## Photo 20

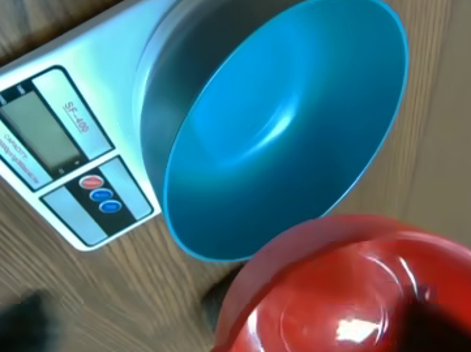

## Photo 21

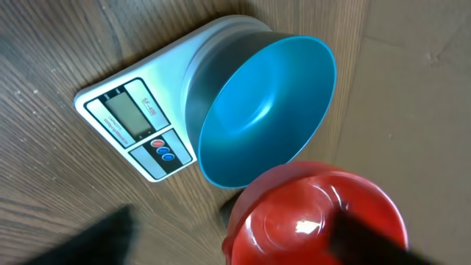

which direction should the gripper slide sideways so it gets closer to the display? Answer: left
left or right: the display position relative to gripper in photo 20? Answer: left
